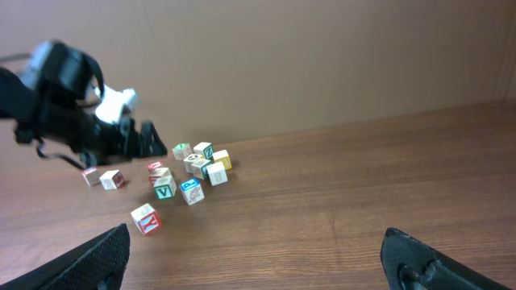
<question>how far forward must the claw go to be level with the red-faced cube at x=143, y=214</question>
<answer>23.2 centimeters</answer>
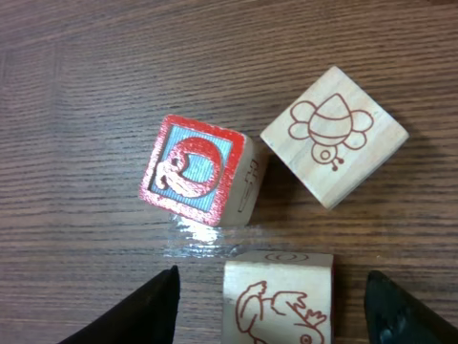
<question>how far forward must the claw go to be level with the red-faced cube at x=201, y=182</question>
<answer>1.3 centimeters</answer>
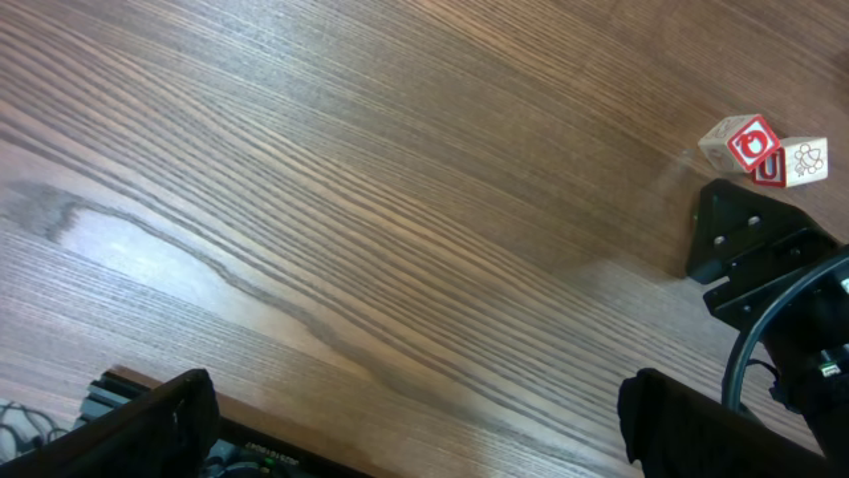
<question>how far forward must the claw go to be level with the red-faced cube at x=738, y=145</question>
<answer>22.5 centimeters</answer>
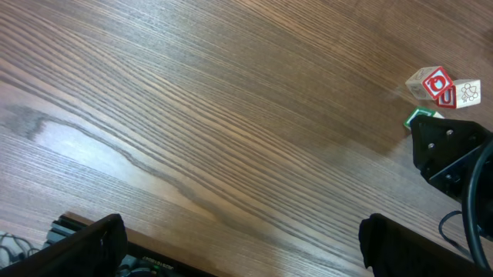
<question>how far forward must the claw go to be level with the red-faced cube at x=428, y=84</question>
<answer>22.5 centimeters</answer>
